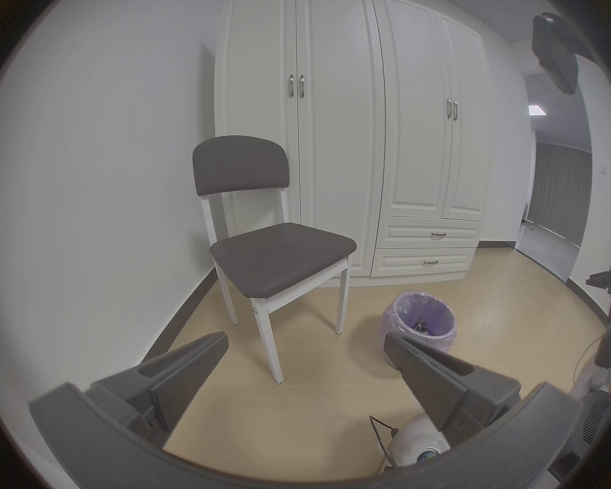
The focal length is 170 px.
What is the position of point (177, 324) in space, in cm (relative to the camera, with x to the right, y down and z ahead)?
(-61.4, 37.9, 66.6)

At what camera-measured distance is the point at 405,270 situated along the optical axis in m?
0.96

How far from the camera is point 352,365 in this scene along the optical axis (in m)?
0.56

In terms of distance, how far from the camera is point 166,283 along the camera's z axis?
2.133 feet

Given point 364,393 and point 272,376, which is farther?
point 272,376

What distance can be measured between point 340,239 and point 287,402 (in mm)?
572

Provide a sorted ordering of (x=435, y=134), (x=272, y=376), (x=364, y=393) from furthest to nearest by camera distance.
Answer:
(x=435, y=134)
(x=272, y=376)
(x=364, y=393)

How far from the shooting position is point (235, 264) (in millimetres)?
418

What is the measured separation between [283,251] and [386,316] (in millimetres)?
390

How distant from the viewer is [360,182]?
2.549ft

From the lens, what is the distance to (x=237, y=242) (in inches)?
21.85

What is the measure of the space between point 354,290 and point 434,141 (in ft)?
3.04

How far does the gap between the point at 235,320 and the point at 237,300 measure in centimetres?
18.7

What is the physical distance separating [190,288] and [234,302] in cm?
26.0

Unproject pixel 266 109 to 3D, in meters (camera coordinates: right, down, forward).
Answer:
(-0.171, -0.605, 0.648)

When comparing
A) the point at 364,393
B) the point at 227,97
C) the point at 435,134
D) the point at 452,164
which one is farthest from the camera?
the point at 452,164

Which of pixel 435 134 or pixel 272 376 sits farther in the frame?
pixel 435 134

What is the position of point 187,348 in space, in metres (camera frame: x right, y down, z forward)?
(-0.055, 0.048, 0.063)

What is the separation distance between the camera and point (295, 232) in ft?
2.07

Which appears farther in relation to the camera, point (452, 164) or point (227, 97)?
point (452, 164)

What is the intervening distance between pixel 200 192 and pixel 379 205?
778 millimetres

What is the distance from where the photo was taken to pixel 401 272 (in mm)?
968

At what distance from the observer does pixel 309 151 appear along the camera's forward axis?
2.386ft
